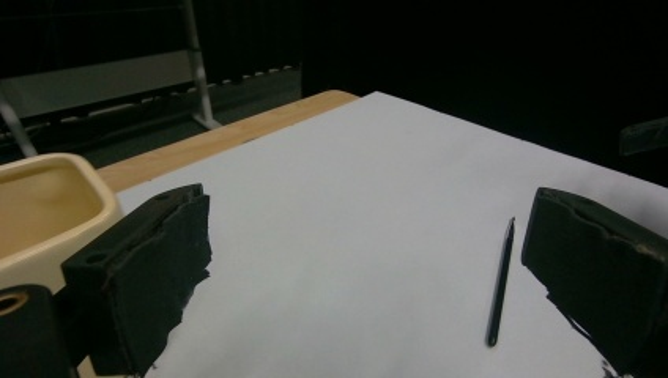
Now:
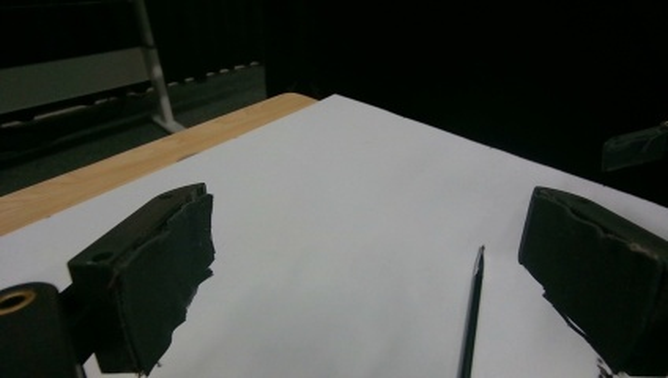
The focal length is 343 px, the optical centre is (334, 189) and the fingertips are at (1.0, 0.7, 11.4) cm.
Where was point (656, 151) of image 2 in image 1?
[666, 138]
